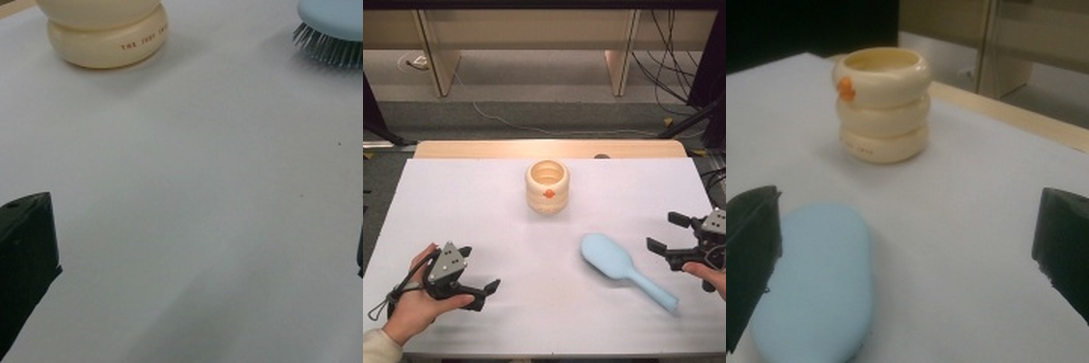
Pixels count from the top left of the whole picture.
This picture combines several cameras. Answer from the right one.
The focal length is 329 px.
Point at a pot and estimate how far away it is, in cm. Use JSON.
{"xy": [882, 102], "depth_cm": 30.9}
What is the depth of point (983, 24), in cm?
159.6
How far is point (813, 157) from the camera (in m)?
0.374
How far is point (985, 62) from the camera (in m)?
1.708
